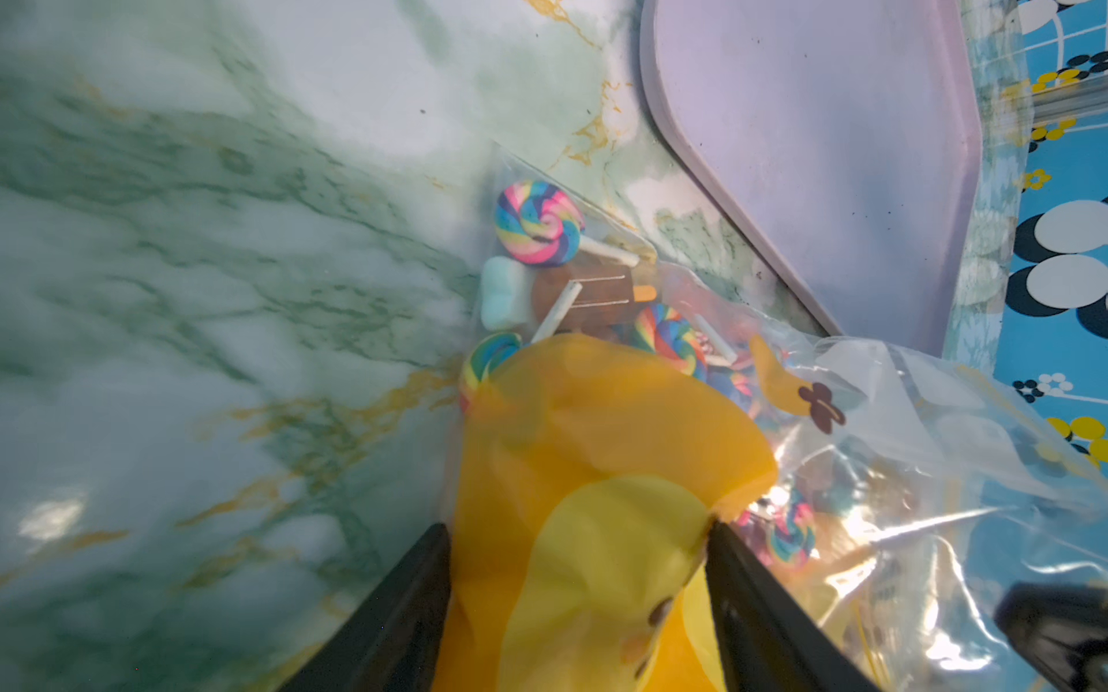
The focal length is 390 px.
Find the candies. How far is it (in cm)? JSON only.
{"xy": [536, 220], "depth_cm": 10.8}
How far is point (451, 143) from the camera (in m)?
0.104
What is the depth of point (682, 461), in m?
0.082
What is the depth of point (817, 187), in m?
0.211
